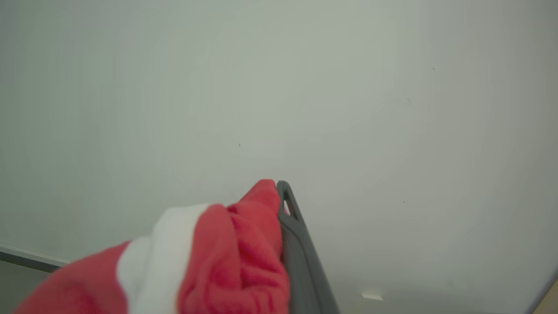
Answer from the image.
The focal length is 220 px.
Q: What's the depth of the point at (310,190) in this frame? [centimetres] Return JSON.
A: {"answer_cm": 64.3}
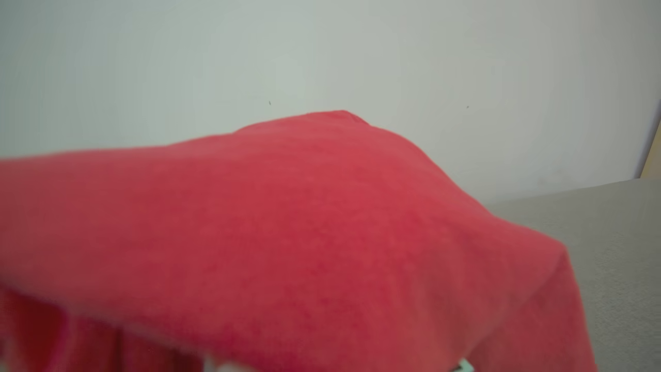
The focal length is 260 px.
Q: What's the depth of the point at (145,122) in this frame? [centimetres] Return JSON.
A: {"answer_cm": 56.8}
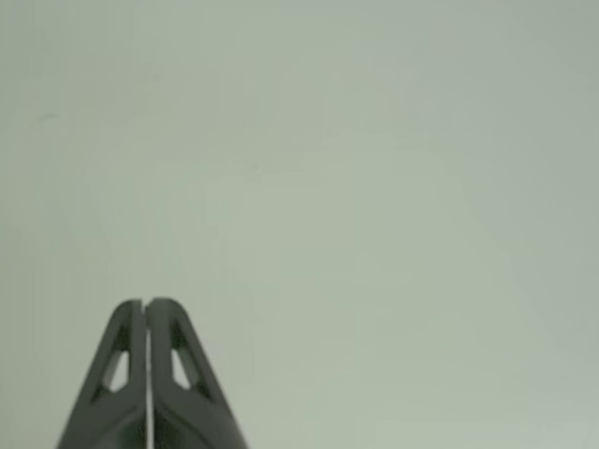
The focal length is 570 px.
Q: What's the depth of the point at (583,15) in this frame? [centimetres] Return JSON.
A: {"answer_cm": 60.5}
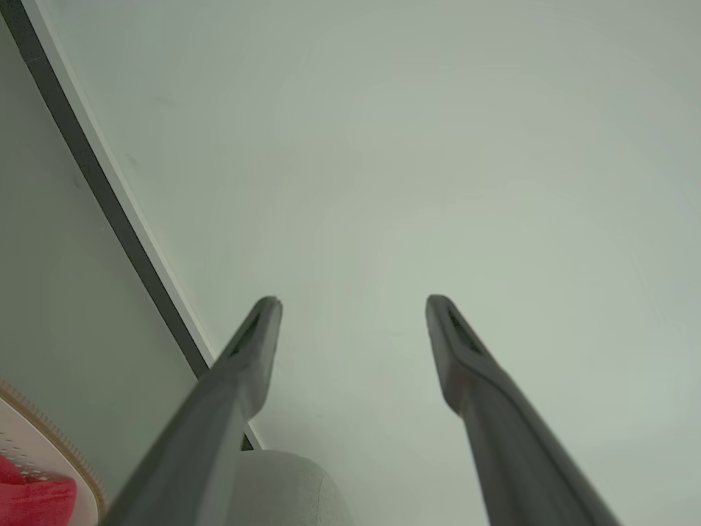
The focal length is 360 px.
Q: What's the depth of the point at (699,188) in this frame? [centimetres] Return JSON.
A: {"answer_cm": 55.5}
